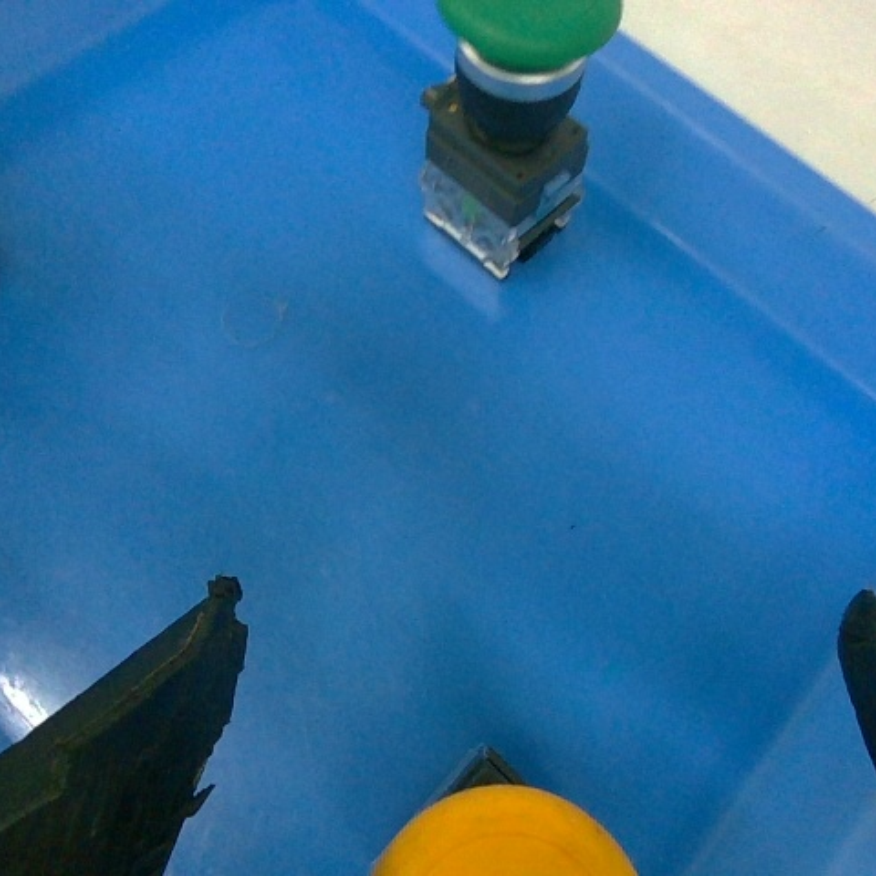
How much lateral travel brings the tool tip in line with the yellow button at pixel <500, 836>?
It comes to 0.6cm to the left.

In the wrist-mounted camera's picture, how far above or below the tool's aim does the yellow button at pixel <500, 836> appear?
1.6cm down in the wrist view.

